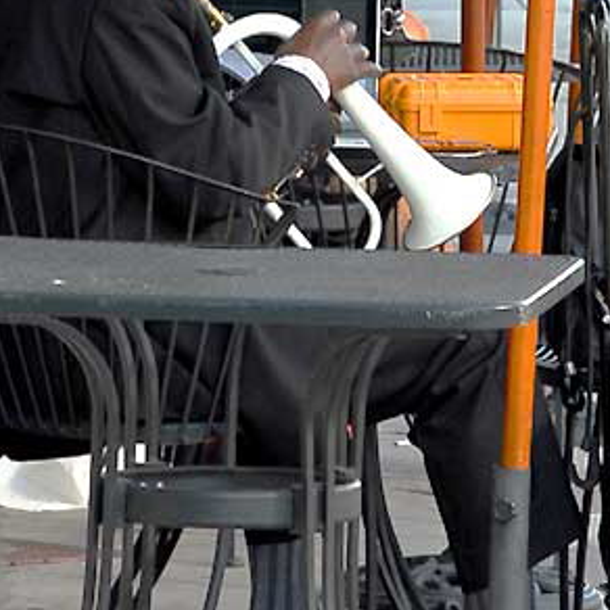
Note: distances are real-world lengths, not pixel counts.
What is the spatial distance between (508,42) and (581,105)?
1827 centimetres

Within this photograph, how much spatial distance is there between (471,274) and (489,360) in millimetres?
1552

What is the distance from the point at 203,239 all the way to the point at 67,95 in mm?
331

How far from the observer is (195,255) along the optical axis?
25.4 ft

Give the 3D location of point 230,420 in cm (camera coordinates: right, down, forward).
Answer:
(-10, 16, 865)

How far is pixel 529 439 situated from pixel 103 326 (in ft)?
2.10

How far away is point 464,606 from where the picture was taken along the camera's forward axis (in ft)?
30.1

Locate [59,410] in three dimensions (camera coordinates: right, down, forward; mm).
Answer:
(-356, 153, 8960)

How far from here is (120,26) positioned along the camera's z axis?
896cm

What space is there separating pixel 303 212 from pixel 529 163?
230 cm

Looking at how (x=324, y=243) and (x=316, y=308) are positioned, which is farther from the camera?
(x=324, y=243)

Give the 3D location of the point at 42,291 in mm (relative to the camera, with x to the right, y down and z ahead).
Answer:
(-289, -15, 6804)

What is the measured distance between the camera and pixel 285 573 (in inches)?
389

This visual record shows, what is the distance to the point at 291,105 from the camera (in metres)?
9.00

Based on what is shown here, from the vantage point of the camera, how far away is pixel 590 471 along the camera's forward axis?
9.43m

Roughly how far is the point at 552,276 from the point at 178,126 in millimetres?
1635

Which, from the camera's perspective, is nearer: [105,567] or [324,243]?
[105,567]

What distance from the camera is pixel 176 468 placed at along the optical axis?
803cm

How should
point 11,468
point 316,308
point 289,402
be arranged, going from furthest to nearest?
point 11,468
point 289,402
point 316,308

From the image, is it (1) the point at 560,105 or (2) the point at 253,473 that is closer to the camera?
(2) the point at 253,473

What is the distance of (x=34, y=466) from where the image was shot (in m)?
11.4

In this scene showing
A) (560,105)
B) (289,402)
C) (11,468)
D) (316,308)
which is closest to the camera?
(316,308)

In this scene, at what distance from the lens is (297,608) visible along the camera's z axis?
9833 mm
